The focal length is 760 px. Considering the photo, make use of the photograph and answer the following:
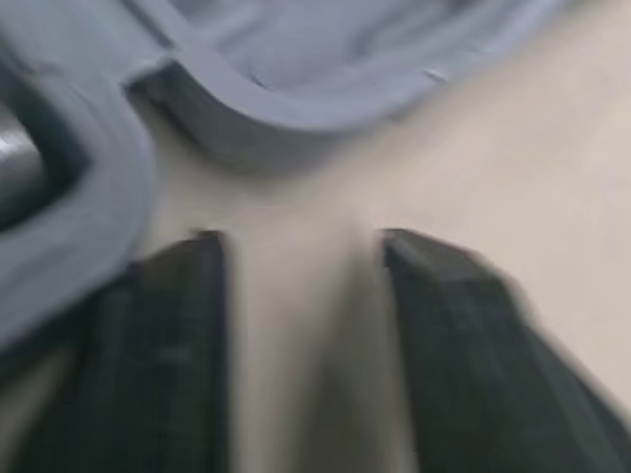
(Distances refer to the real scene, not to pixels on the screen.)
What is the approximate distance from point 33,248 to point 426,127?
64 millimetres

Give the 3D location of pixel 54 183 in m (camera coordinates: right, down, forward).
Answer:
(-0.030, -0.006, 0.084)

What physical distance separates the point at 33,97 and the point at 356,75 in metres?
0.042

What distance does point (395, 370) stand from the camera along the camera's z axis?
0.100 m

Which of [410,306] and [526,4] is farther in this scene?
[526,4]

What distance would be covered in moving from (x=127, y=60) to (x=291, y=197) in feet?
0.098

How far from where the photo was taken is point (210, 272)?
8.0 cm

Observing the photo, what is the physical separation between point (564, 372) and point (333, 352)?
0.033 m

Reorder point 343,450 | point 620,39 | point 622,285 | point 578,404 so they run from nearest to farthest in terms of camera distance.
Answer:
point 578,404 < point 343,450 < point 622,285 < point 620,39

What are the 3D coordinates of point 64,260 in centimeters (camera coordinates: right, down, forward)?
(-2.5, 0.3, 7.5)

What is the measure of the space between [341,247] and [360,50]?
0.030 meters

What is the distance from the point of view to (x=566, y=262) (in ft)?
0.370

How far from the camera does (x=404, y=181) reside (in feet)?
0.367

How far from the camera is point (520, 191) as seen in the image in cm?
11.6

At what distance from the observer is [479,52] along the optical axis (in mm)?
103

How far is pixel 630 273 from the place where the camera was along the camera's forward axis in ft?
0.376

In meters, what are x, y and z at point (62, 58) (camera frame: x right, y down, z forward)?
(-0.030, -0.021, 0.086)

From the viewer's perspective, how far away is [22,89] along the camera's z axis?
85 millimetres

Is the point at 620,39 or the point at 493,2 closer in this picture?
the point at 493,2

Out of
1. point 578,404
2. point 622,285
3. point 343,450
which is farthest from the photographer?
point 622,285

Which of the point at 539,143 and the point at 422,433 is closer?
the point at 422,433

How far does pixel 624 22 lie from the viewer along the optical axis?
0.138m
